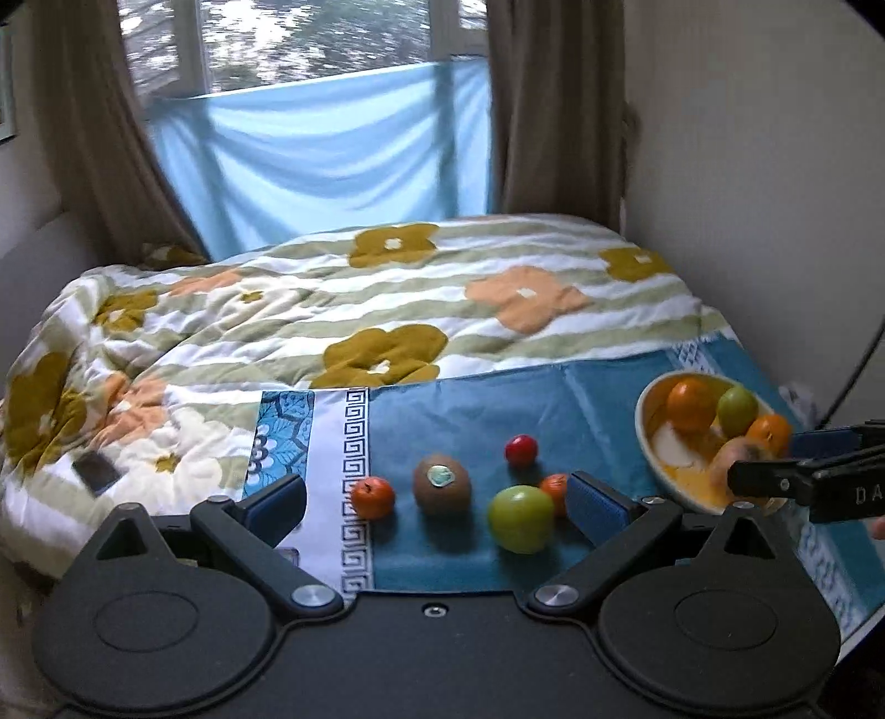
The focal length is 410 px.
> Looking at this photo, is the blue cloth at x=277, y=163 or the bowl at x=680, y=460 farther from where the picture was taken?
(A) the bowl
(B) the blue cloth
B
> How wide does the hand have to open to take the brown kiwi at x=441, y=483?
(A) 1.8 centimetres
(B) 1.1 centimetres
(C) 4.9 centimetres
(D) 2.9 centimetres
C
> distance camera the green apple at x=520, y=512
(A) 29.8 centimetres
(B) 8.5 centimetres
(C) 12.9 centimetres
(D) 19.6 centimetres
A
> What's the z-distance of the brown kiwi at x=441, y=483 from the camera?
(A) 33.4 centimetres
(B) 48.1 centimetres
A
